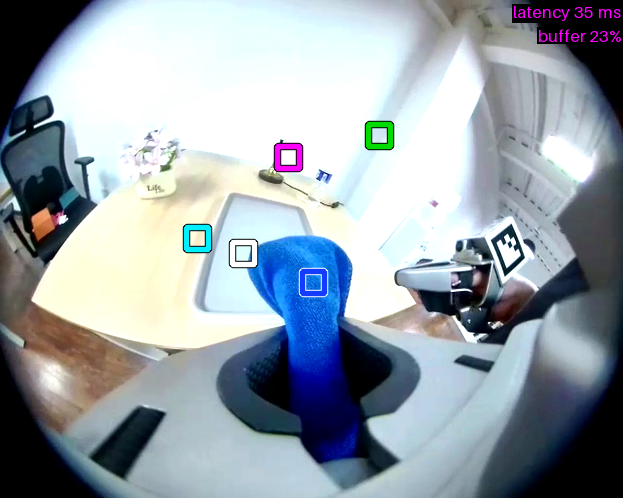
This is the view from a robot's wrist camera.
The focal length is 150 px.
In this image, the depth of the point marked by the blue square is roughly 9.5 centimetres.
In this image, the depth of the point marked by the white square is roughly 29.3 centimetres.
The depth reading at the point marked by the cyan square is 28.0 centimetres.
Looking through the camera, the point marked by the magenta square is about 89.2 centimetres away.
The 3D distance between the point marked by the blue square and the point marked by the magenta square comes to 103.2 centimetres.
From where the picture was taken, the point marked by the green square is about 90.6 centimetres away.
